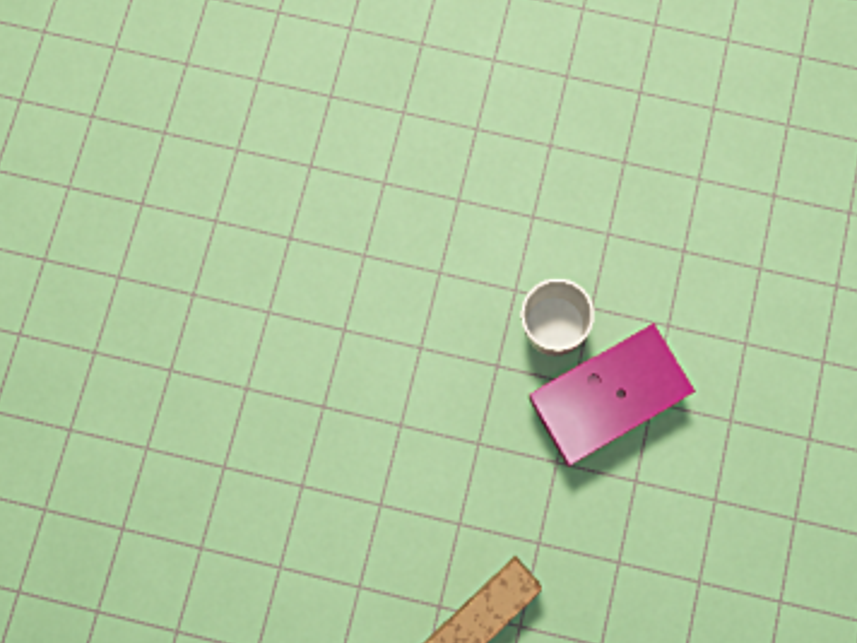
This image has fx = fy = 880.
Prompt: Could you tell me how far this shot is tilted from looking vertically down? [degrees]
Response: 11 deg

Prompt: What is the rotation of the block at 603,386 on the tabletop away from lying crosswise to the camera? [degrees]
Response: 29 deg

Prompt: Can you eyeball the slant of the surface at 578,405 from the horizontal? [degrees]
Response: 0 deg

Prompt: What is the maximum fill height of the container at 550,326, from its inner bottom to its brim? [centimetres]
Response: 3.7 centimetres

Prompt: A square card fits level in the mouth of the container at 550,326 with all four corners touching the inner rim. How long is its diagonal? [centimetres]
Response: 3.5 centimetres

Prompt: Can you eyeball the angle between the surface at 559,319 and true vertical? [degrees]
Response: 90 deg

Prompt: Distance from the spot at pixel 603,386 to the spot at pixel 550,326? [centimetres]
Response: 5.4 centimetres

